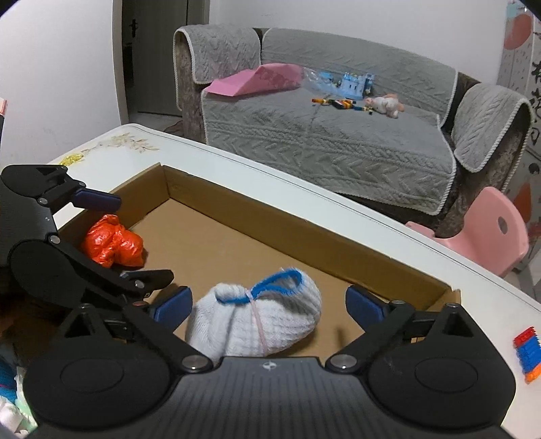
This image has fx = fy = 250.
Distance of point 407,300 from the lens? 19.1 cm.
Distance of point 162,149 from the lens? 39.9 cm.
Distance of point 96,406 from the lens? 3.3 cm.
